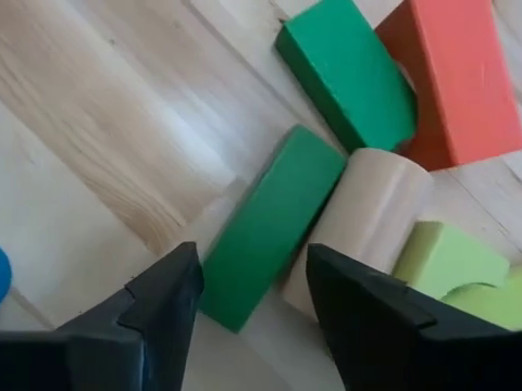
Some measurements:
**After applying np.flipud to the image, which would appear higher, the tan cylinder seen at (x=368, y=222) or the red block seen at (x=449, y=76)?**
the tan cylinder

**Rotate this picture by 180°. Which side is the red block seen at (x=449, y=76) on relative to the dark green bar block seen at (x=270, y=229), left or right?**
left

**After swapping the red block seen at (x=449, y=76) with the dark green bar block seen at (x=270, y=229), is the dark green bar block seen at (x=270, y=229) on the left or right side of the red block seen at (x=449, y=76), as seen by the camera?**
right

